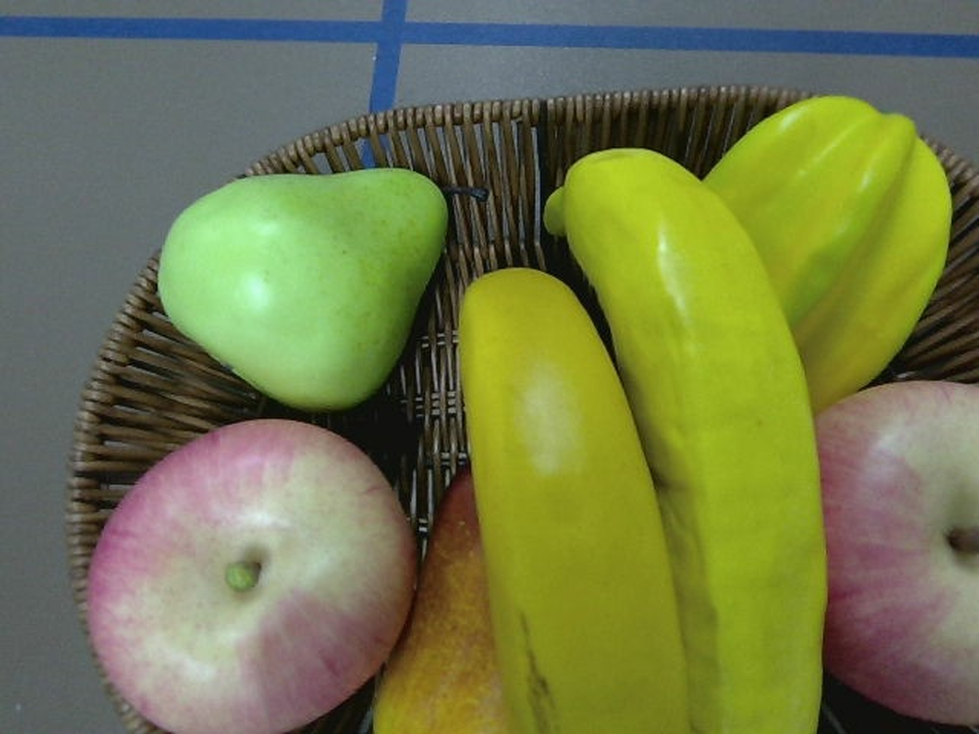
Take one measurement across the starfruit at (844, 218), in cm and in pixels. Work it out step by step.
Real size ≈ 7.5 cm
Edges: (791, 107), (904, 342)
Apparent size = √((904 - 791)² + (342 - 107)²) = 261 px
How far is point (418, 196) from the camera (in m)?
0.23
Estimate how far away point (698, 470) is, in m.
0.15
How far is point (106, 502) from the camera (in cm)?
22.2
